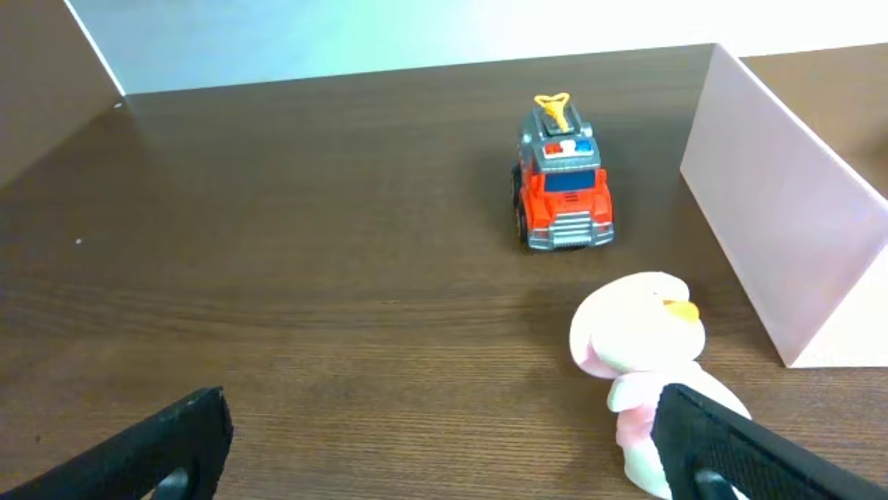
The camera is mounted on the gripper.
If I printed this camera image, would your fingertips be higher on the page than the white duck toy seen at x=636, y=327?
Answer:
No.
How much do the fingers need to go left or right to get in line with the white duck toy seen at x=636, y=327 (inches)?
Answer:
It's 3.6 in right.
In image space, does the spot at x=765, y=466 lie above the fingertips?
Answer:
No.
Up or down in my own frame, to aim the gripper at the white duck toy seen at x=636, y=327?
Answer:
Shift down.
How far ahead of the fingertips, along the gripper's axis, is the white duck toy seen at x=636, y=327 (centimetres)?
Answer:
About 10.6 cm along the axis.
